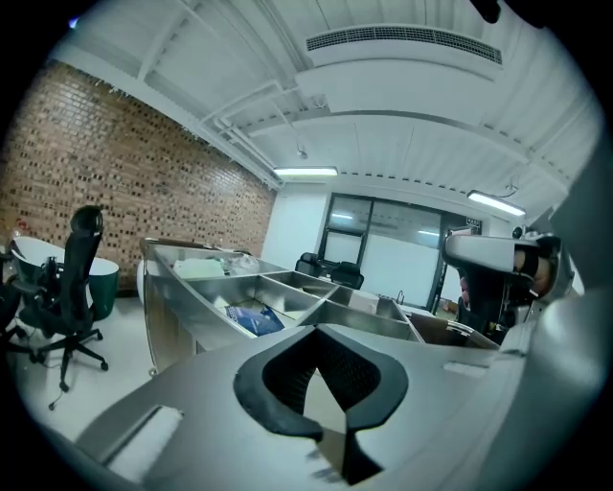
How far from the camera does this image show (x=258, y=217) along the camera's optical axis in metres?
3.100

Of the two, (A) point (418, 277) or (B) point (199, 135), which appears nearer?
(B) point (199, 135)

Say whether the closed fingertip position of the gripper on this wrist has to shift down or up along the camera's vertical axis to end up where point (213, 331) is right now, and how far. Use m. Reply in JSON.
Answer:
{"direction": "down", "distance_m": 0.061}

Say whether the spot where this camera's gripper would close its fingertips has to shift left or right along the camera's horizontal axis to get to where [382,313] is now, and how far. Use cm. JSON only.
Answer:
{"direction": "right", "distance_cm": 25.1}

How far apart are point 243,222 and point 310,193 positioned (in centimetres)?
162.0

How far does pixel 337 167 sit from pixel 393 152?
3.569 ft

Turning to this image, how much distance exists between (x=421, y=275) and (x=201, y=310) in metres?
3.493

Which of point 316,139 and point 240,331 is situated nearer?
point 240,331

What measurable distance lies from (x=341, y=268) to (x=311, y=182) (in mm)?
2065

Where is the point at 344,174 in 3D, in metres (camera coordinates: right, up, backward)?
(0.735, 1.524, -2.785)

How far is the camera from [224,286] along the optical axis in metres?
0.294

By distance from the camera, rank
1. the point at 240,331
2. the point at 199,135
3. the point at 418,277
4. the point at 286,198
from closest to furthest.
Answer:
the point at 240,331 < the point at 199,135 < the point at 418,277 < the point at 286,198

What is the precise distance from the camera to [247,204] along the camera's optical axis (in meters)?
2.755

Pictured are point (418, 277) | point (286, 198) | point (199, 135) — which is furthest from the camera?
point (286, 198)

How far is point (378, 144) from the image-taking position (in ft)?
5.638

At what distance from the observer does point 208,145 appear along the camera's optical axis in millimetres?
1715

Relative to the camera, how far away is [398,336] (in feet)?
0.828

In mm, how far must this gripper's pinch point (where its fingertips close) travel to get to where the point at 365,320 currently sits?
235

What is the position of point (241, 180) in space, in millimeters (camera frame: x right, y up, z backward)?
(-1292, 1272, -2485)

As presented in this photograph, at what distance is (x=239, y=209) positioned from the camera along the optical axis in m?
2.617

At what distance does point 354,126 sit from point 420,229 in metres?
2.414

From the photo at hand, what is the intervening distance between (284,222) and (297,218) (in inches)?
12.77

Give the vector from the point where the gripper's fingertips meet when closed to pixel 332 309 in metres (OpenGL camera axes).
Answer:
(0.047, -0.091, -0.205)

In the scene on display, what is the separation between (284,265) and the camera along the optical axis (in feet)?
10.637

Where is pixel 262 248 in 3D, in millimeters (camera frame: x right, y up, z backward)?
(-1135, -50, -3448)

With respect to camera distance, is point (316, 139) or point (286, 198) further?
point (286, 198)

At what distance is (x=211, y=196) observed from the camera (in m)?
2.032
